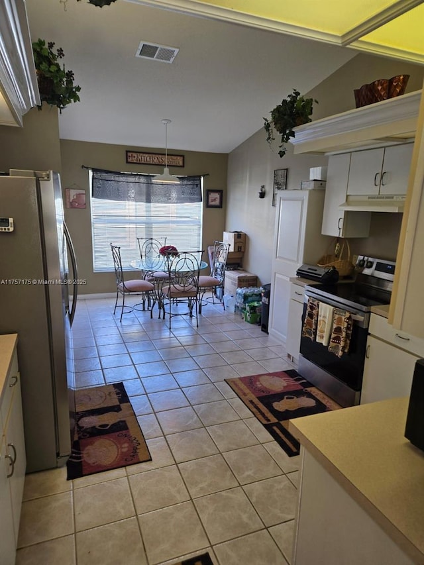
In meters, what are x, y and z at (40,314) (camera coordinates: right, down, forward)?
(-0.97, 0.18, 2.03)

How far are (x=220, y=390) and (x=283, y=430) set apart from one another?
28.3 inches

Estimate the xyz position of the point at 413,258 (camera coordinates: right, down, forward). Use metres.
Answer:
(0.53, -0.06, 0.95)

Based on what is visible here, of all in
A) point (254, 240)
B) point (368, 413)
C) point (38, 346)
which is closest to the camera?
point (368, 413)

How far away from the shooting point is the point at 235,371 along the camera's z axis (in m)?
3.59

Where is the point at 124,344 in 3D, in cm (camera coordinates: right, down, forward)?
(-102, 72, 419)

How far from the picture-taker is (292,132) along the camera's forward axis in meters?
3.54

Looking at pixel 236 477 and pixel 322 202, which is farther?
pixel 322 202

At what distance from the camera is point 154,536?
182 cm

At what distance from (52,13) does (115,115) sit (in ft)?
6.29

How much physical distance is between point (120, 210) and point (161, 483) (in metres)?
4.69

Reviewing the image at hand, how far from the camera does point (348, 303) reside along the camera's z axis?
9.26 feet

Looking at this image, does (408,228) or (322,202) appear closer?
(408,228)

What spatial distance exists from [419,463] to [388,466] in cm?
10

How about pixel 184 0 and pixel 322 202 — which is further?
pixel 322 202

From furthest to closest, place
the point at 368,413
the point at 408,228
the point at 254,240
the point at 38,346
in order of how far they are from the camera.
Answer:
1. the point at 254,240
2. the point at 38,346
3. the point at 368,413
4. the point at 408,228

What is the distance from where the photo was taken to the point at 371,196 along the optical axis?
3.06 meters

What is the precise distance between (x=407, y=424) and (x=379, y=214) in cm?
260

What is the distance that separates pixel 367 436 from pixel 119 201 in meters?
5.48

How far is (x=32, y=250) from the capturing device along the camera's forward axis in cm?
194

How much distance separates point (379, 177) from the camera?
297cm

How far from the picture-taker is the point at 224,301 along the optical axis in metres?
6.07

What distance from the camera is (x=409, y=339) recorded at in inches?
93.7
